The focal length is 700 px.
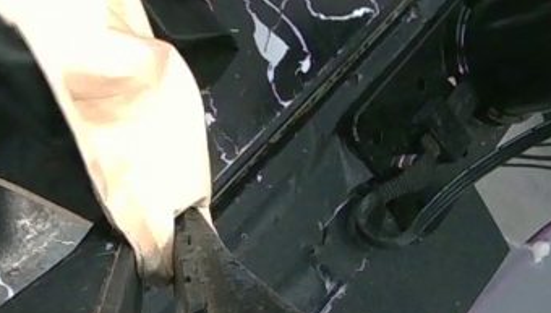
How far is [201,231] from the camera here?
0.406 feet

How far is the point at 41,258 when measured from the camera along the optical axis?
0.754 ft

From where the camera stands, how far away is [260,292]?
96mm

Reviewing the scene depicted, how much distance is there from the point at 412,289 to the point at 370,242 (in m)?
0.037

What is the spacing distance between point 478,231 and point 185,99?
0.825 ft

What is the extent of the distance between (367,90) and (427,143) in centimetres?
3.7

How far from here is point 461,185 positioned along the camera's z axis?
1.115ft

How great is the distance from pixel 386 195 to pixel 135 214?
204 millimetres

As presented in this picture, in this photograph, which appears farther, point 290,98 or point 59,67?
point 290,98

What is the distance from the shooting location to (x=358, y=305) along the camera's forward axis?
312 millimetres

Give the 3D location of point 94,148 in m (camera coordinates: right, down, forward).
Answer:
(-0.035, -0.002, 0.132)

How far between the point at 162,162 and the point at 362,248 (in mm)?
193

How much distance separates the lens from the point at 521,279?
0.381m

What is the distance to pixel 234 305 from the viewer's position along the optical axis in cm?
9.0

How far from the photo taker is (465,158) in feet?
1.146

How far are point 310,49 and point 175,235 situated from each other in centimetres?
19.4

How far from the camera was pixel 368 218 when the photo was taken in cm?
31.4

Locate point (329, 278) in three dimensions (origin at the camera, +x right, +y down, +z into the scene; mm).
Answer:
(22, 51, 306)

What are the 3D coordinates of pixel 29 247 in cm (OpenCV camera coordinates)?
(-8.3, 3.1, 22.8)
